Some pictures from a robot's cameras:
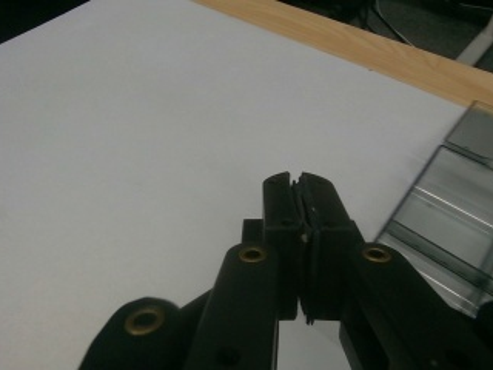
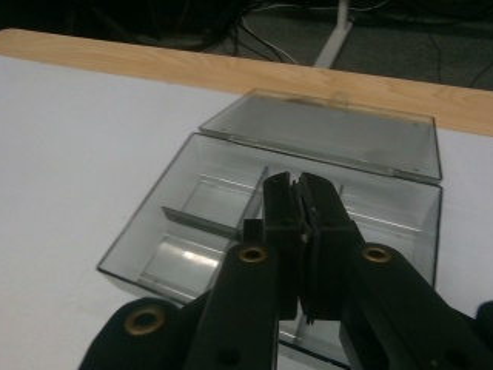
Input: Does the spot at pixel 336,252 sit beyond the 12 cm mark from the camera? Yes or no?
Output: no
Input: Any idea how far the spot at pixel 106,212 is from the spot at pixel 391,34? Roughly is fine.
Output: The distance is about 166 cm.
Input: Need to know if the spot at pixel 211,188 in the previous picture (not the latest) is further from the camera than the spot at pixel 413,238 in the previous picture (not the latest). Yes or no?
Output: yes
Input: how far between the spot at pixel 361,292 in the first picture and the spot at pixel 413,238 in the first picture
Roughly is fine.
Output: The distance is about 19 cm.
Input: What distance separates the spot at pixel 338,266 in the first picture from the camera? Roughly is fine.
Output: 8 cm, roughly.
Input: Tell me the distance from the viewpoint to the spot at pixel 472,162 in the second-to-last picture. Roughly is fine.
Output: Around 26 cm.
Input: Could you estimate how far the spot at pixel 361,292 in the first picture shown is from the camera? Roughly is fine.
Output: It's 6 cm away.
